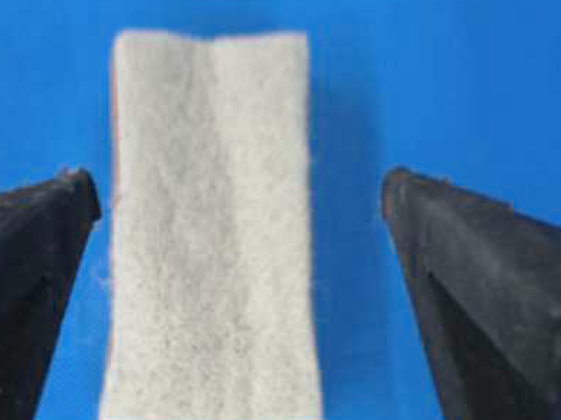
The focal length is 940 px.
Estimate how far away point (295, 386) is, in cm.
23.8
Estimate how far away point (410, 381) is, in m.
0.268
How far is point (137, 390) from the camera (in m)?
0.234
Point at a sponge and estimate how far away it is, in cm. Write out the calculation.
Position in the image: (210, 354)
Endpoints: (113, 232), (310, 234)
Apparent size = √((310 - 113)² + (234 - 232)²) = 197 px
Real size ≈ 5.3 cm
Distance from the camera = focal length · real size / apparent size = 940 · 5.3 / 197 = 25.3 cm
